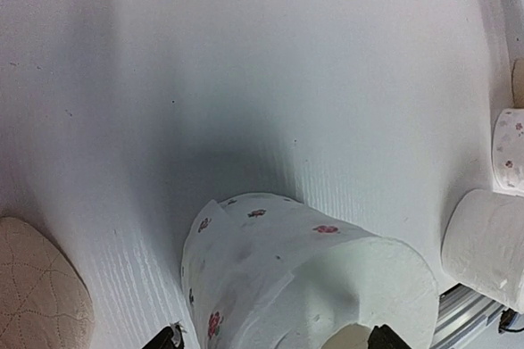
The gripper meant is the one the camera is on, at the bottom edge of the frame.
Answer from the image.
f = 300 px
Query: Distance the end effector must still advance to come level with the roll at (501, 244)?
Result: 0.117 m
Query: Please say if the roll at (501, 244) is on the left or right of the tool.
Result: Right
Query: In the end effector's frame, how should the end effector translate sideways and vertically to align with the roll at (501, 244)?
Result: Right: 0.203 m / down: 0.053 m
